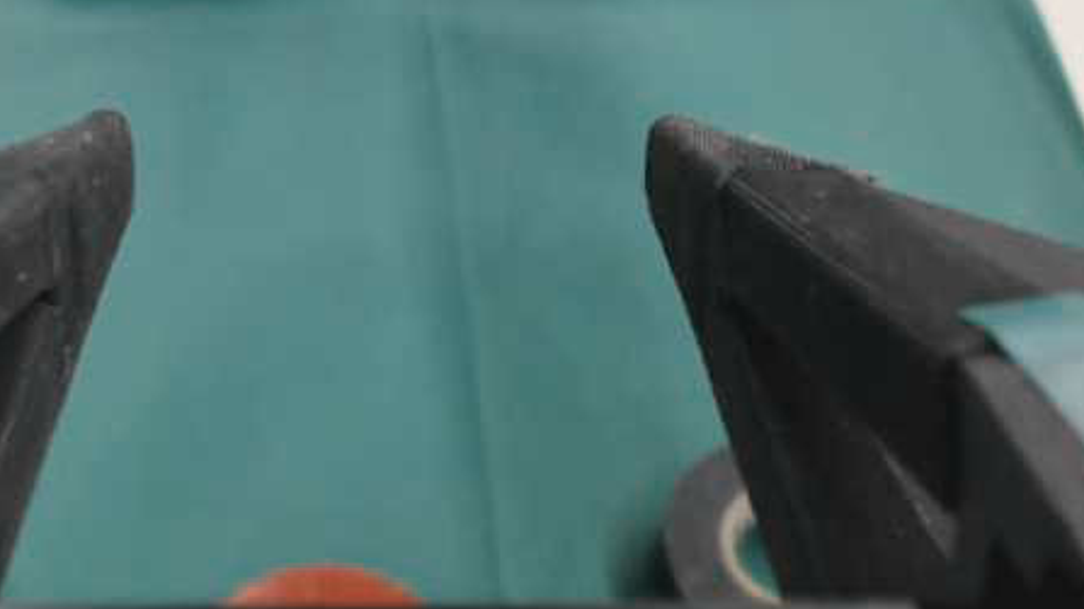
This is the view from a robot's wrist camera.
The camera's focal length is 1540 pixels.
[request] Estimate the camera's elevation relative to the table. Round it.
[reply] 39 cm.
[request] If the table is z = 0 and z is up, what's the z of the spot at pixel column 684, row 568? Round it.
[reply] 2 cm.
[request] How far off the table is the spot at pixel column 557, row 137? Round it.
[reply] 0 cm.
